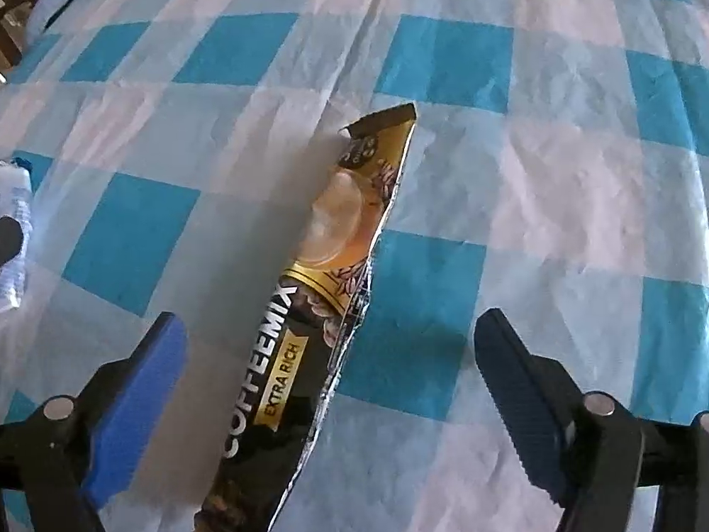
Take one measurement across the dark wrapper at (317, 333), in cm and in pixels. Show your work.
True size ≈ 2.6 cm
Opposite edges: (264, 313), (348, 345)
Apparent size = √((348 - 264)² + (345 - 313)²) = 90 px
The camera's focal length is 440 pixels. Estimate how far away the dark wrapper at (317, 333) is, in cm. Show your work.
Distance from the camera = focal length × true size / apparent size = 440 × 2.6 / 90 = 12.7 cm
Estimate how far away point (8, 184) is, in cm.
18.0
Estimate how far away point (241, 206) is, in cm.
16.4
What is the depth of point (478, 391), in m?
0.113
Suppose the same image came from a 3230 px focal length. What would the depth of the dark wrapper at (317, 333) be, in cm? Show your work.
Distance from the camera = focal length × true size / apparent size = 3230 × 2.6 / 90 = 93.3 cm
